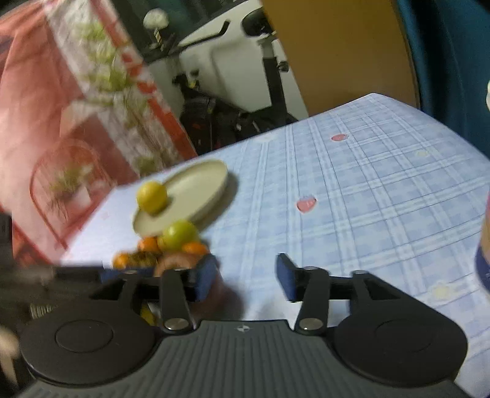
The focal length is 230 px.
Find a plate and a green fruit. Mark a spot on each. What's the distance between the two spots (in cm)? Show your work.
Plate: pixel (194, 189), depth ≈ 40.8 cm
Green fruit: pixel (182, 231), depth ≈ 26.3 cm
Offset in the image plane ≈ 5.9 cm
Depth offset = 40.8 − 26.3 = 14.5 cm
Total distance = √(offset in the image plane² + depth offset²) = √(5.9² + 14.5²) = 15.7 cm
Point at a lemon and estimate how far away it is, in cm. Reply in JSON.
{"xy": [152, 197], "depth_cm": 38.5}
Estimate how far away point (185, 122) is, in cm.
133.3
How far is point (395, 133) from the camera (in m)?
0.285
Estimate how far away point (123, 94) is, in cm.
97.0
